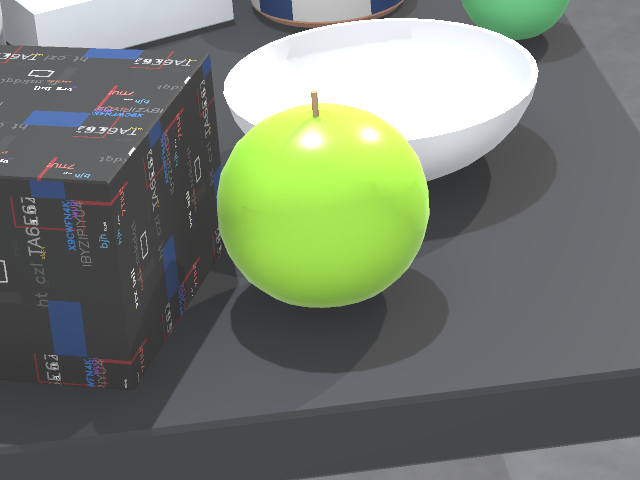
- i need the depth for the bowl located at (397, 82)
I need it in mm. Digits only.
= 1014
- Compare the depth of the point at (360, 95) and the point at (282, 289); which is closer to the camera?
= point at (282, 289)
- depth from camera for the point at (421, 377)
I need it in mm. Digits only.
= 802
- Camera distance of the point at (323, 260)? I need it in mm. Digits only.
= 813
